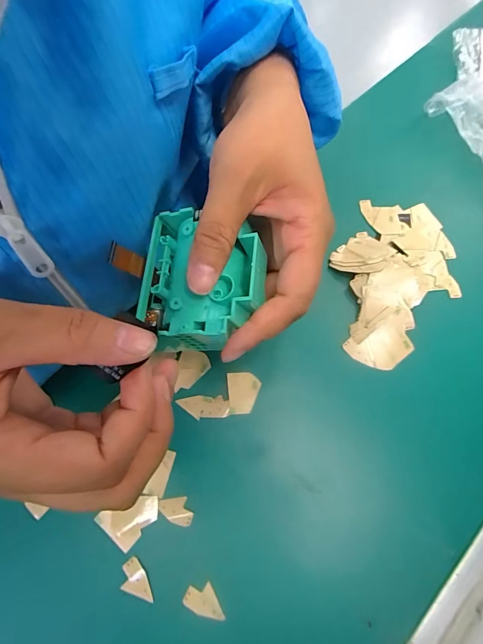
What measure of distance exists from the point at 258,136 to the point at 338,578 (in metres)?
0.329

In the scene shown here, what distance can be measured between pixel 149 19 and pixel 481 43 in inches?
15.81

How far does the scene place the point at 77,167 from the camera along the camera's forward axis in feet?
0.541

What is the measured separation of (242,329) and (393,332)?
0.150m

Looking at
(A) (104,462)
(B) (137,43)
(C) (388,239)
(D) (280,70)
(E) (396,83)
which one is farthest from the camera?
(E) (396,83)

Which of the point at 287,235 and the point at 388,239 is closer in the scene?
the point at 287,235

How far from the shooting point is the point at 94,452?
130 millimetres

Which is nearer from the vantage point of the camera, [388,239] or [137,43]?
[137,43]

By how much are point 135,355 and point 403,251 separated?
9.64 inches

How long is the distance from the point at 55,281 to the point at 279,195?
120 millimetres

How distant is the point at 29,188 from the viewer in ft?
0.510

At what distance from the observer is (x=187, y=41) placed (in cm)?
19.0

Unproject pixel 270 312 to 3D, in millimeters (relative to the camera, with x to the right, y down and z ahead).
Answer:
(14, -5, 180)

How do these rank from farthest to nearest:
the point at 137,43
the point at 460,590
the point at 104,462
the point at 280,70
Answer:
the point at 460,590, the point at 280,70, the point at 137,43, the point at 104,462

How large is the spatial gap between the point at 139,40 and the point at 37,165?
3.02 inches

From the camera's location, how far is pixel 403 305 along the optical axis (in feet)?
0.907

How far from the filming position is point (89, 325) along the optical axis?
0.135m

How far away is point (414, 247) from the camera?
30.1cm

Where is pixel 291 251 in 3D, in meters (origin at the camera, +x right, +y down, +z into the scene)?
(0.025, -0.035, 0.182)

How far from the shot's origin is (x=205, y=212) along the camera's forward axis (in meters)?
0.179

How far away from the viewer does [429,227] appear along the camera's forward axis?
1.037ft

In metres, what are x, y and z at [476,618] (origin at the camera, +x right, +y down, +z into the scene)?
(0.141, 0.178, 0.218)

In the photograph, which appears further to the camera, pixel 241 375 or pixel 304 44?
pixel 241 375
